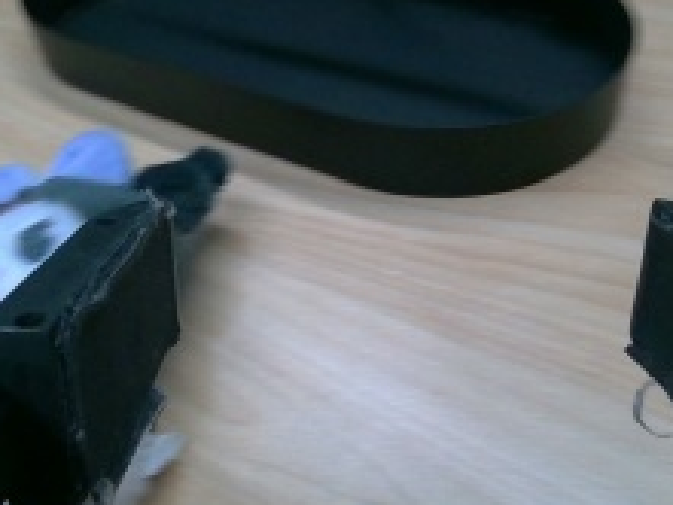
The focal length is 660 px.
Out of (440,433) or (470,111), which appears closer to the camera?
(440,433)

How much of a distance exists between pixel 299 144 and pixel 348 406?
103mm

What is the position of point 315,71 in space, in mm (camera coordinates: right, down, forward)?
(-9, -82, 297)

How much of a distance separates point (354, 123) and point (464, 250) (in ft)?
0.18

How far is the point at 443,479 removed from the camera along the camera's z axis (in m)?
0.16

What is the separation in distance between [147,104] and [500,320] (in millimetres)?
174

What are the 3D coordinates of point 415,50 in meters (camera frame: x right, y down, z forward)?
(0.037, -0.094, 0.302)

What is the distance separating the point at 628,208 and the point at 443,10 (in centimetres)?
15.9

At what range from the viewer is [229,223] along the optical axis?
0.755 feet

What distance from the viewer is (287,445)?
169mm

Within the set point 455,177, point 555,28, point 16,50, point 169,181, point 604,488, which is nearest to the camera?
point 604,488

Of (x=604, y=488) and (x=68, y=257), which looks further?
(x=604, y=488)

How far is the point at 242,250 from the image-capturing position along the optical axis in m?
0.22

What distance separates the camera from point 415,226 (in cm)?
22.2

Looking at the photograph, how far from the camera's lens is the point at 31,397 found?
6.6cm

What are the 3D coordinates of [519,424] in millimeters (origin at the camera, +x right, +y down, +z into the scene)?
(46, 43, 168)

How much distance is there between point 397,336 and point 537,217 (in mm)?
69

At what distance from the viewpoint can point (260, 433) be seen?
17.2 cm

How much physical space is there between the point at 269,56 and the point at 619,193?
170 mm

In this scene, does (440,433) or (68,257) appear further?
(440,433)

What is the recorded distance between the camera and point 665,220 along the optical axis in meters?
0.09

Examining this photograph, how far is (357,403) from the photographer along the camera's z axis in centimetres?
17.6

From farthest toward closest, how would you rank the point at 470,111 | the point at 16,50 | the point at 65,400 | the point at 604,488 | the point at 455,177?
the point at 16,50 > the point at 470,111 > the point at 455,177 > the point at 604,488 > the point at 65,400
